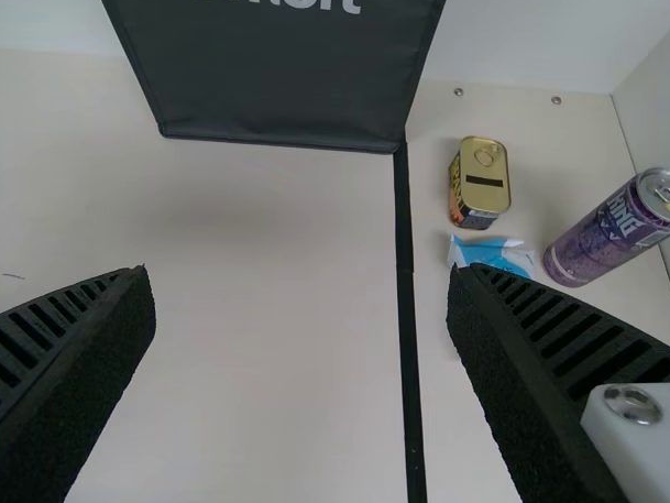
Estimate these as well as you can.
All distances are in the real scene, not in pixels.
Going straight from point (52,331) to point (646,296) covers 23 in.
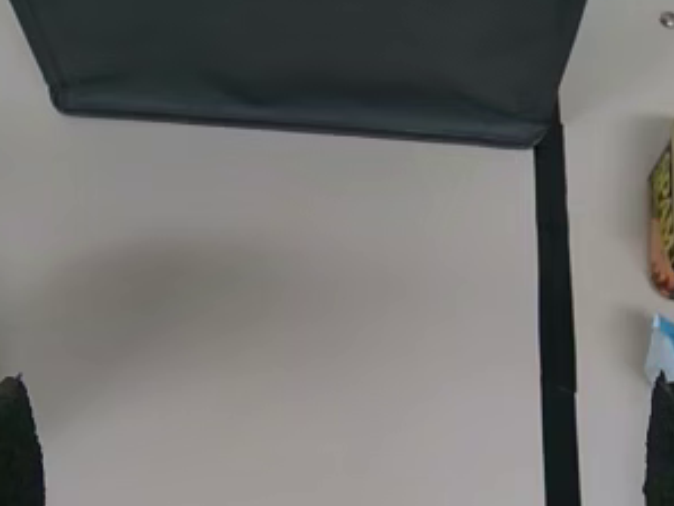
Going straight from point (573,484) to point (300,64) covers 11 in.
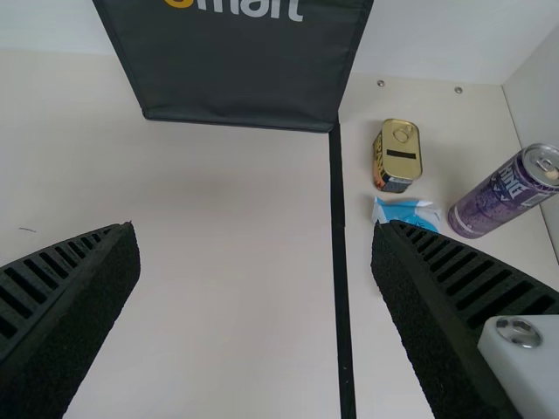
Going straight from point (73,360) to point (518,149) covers 26 in.
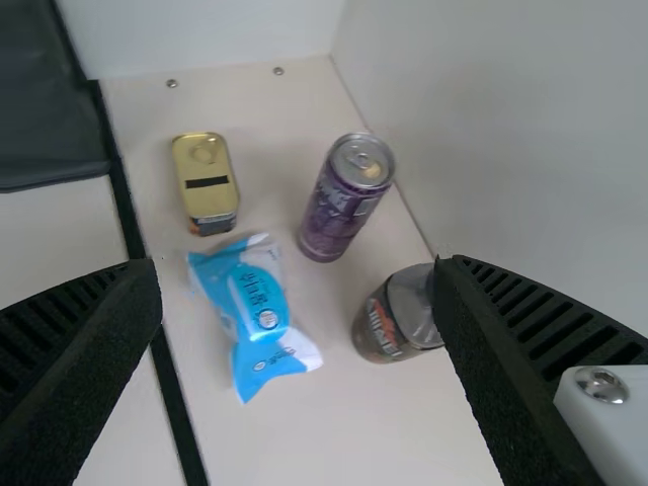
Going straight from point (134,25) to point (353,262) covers 14 in.
